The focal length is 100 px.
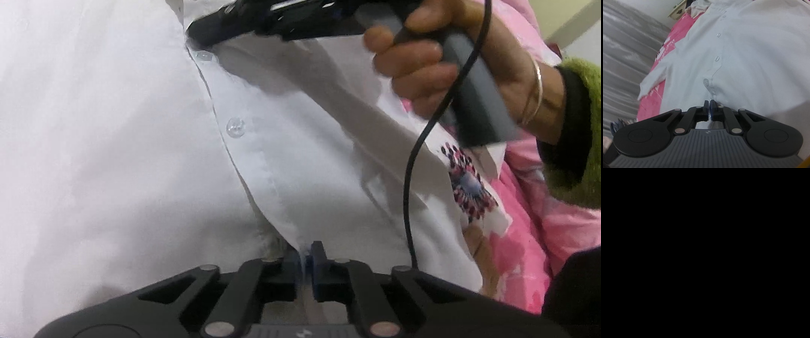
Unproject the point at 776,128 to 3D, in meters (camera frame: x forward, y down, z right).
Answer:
(0.050, 0.036, 0.050)

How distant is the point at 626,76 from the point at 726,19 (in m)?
1.46

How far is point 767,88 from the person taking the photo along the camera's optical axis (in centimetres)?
10.9

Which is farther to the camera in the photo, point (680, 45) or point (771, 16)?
point (680, 45)

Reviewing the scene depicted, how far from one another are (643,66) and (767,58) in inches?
59.21

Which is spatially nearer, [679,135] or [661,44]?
[679,135]

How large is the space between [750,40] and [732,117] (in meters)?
0.14

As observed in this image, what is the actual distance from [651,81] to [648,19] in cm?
135.3

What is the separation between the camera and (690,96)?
0.705 ft

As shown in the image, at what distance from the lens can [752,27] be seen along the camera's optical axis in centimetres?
15.9

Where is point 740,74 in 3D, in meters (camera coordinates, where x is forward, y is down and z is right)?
(0.149, -0.007, 0.052)

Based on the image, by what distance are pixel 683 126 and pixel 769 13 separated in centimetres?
24.8

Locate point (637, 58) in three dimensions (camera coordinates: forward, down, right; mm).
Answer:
(1112, -309, -1026)

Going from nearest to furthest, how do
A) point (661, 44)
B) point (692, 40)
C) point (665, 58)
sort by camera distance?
point (692, 40)
point (665, 58)
point (661, 44)

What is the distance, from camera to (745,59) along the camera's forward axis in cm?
15.1

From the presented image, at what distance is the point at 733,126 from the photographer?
62mm

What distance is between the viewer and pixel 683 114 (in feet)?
0.27

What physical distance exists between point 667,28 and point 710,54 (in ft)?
5.05

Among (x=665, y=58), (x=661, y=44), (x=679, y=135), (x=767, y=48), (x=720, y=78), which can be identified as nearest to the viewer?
(x=679, y=135)

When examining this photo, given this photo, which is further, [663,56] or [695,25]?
[663,56]

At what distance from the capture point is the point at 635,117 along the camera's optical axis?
110.2cm

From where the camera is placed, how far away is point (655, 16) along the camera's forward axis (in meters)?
1.18

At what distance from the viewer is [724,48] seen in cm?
19.6
